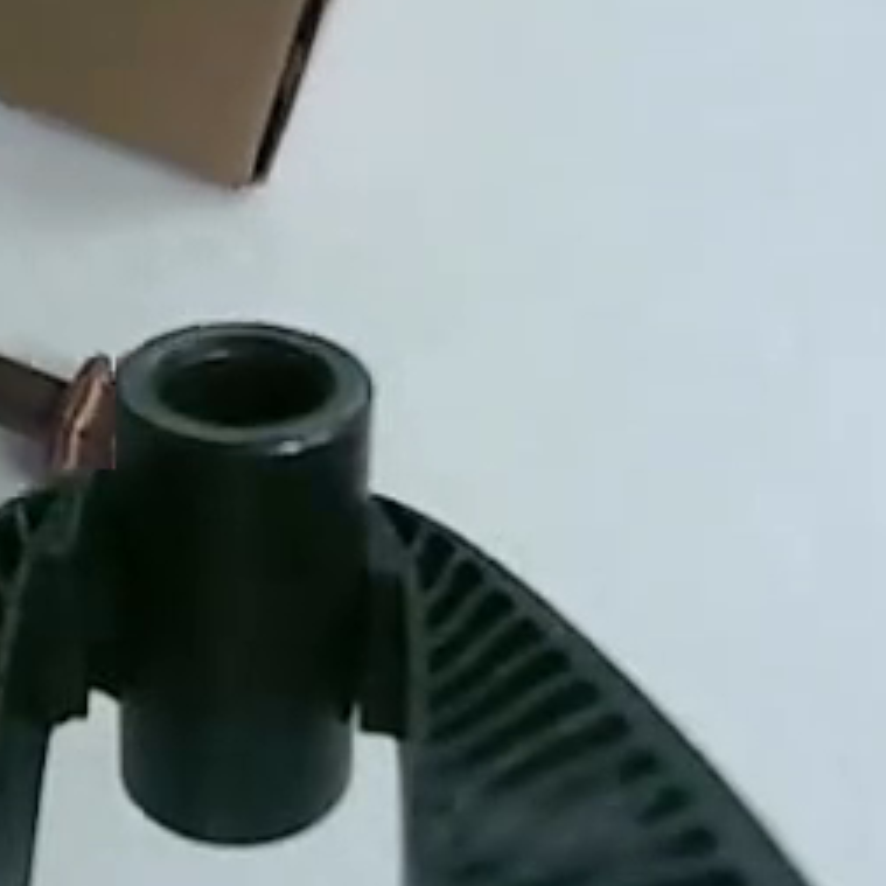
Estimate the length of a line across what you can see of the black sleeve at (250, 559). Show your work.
Actual span ≈ 4.4 cm
Edges: (250, 323), (250, 845)
Span in the image = 845 − 323 = 522 px
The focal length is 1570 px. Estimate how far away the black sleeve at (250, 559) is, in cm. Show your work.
Distance from the camera = focal length × actual span ÷ span in the image = 1570 × 4.4 ÷ 522 = 13.2 cm
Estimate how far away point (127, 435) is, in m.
0.12
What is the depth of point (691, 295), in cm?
28.6
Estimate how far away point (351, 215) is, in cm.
27.9
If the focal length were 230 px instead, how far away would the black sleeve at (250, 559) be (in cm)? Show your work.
Distance from the camera = focal length × actual span ÷ span in the image = 230 × 4.4 ÷ 522 = 1.9 cm
